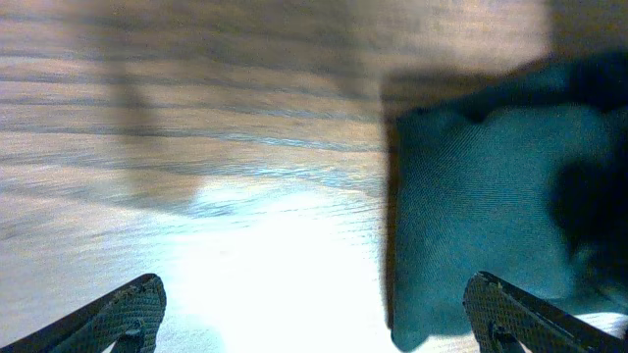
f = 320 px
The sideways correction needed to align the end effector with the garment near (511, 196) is 9.3 centimeters to the right.
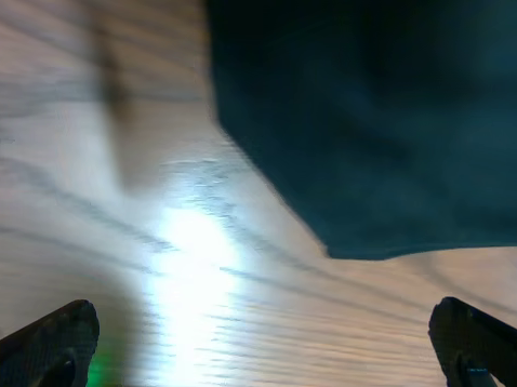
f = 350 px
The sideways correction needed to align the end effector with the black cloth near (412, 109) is 6.7 centimeters to the right.
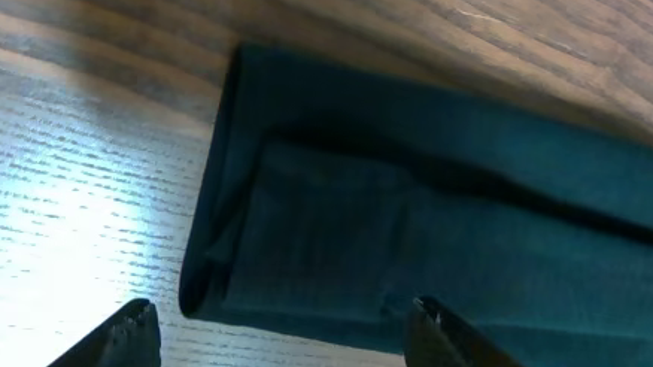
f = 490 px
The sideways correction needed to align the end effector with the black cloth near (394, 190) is 4.0 centimeters to the right.
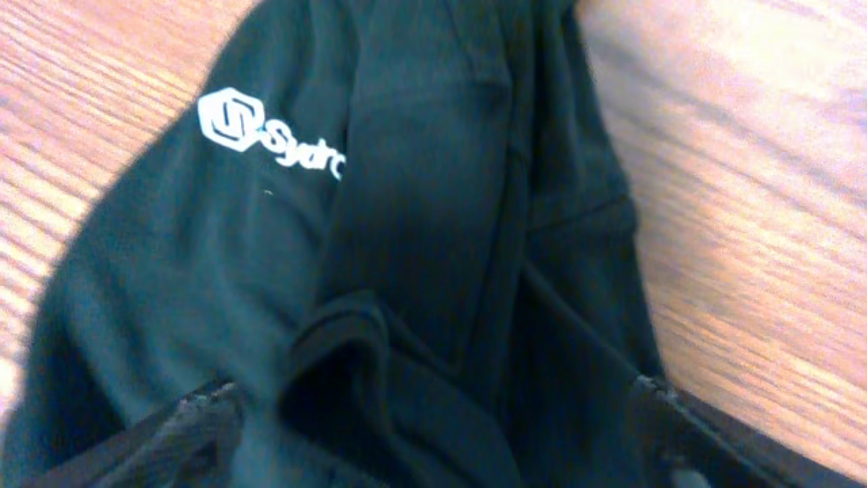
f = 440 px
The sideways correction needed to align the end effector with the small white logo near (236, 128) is 7.3 centimeters to the left.
